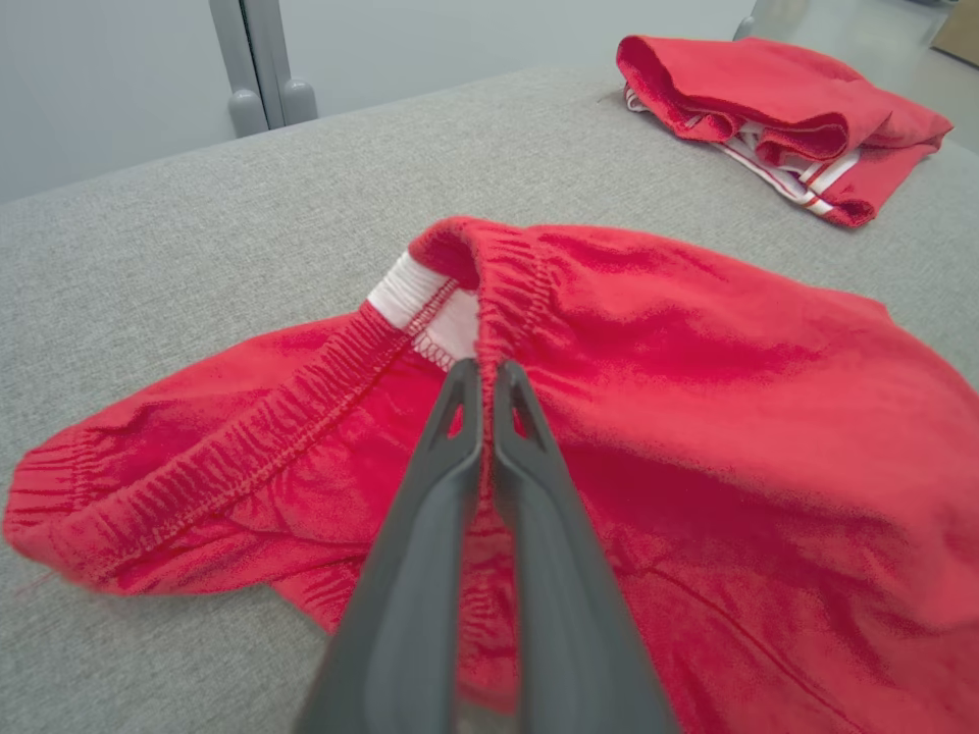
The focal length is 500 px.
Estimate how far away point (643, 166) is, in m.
0.30
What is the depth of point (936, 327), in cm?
25.0
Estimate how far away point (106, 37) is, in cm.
47.5
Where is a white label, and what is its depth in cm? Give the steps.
Position in the image: (415, 301)
Endpoints: (413, 336), (450, 279)
Span in pixels = √((450 − 413)² + (336 − 279)²) = 68 px
True span ≈ 2.1 cm
Depth = focal length × true span / span in pixels = 500 × 2.1 / 68 = 15.4 cm
